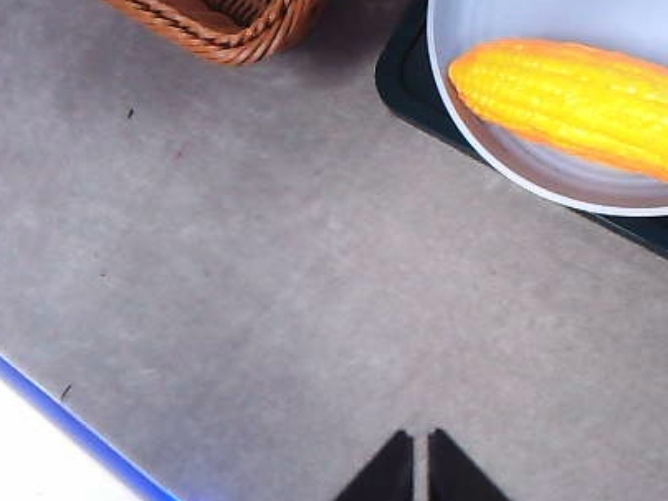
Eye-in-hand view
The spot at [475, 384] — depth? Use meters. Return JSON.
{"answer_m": 0.33}

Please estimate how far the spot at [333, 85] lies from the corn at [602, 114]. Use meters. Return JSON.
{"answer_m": 0.15}

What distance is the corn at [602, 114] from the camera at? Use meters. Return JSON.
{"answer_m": 0.30}

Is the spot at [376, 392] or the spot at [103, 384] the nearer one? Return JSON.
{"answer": "spot at [376, 392]"}

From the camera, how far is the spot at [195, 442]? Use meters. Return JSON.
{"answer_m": 0.38}

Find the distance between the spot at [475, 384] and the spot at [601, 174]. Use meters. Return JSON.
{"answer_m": 0.11}

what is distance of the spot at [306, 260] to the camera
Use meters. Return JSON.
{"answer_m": 0.38}

